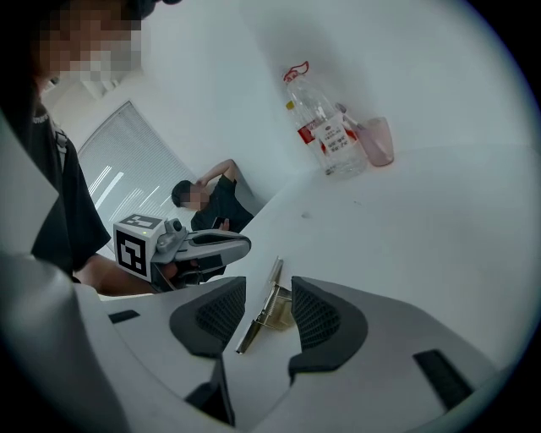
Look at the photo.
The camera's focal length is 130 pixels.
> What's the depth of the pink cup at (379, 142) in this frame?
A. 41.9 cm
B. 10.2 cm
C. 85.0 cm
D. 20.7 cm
D
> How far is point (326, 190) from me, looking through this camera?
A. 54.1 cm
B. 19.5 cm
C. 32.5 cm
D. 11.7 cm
C
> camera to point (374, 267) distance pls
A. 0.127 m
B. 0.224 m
A
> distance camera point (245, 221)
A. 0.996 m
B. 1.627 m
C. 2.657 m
A
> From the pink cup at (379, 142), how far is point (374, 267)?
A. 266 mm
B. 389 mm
A
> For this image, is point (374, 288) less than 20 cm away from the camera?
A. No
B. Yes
B
